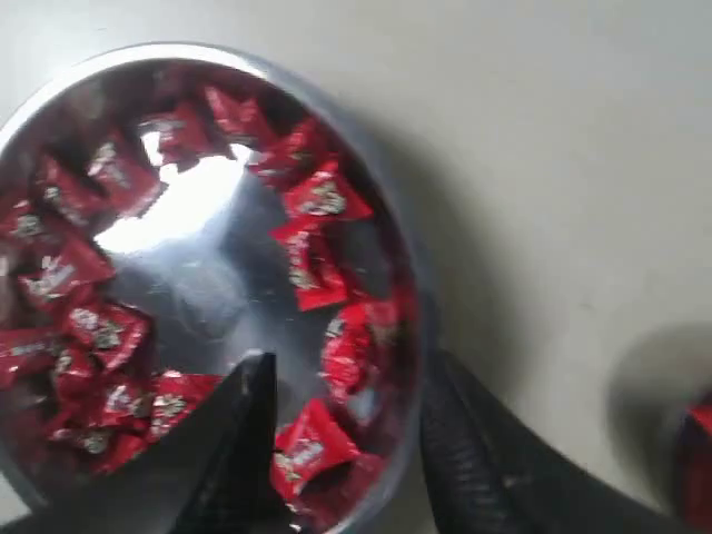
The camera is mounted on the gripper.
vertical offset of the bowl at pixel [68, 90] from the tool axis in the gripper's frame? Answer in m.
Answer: 0.050 up
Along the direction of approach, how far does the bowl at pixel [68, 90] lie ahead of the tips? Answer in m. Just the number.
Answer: 0.155
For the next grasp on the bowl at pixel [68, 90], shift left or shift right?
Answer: left
